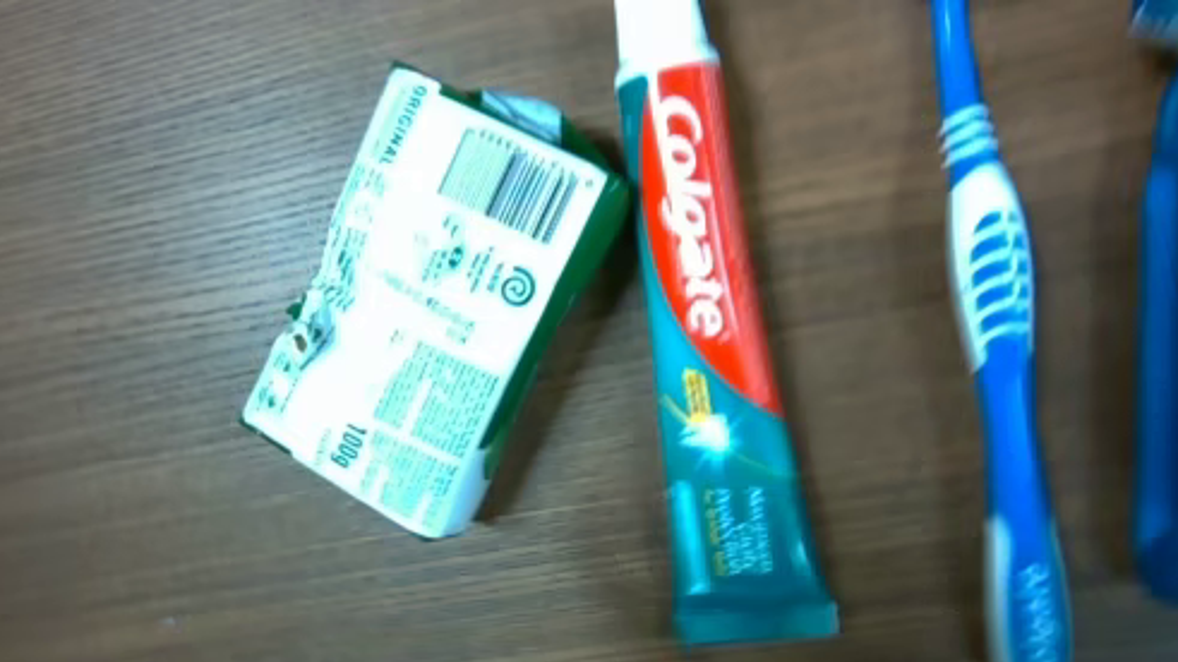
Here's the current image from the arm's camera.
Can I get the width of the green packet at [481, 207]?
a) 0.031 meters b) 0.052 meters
b)
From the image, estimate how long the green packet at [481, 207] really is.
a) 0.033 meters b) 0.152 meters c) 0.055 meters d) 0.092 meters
d)
